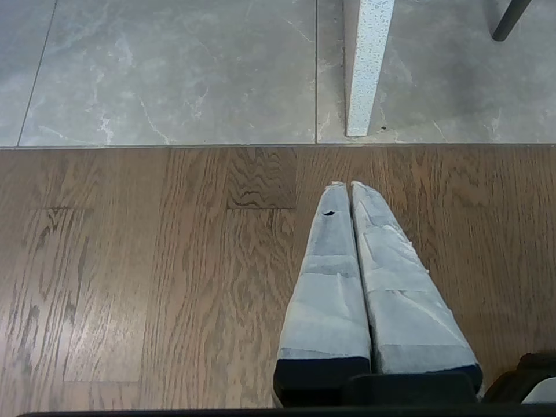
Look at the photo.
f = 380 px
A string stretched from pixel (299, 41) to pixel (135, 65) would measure 0.37 m.
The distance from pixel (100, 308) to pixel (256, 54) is 0.60 m.
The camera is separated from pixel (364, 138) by 0.76 m.
